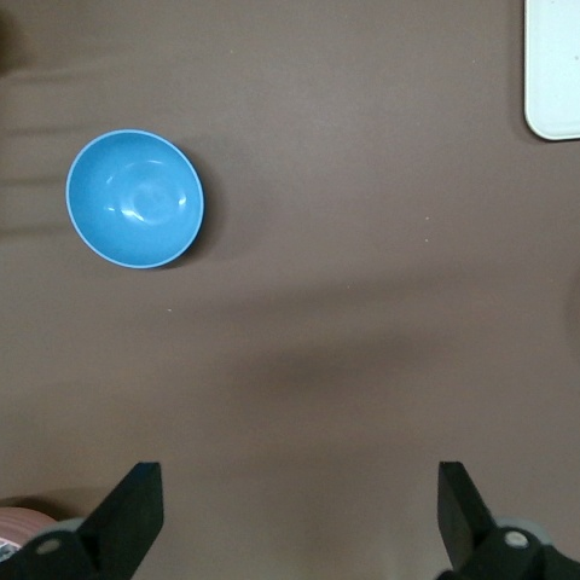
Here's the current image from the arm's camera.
Estimate the blue bowl near (135, 196)'s real width, not how big it looks in the image. Give it in mm. 132 mm
Estimate the distance from the camera to the blue bowl near (135, 196). Give it in mm. 501 mm
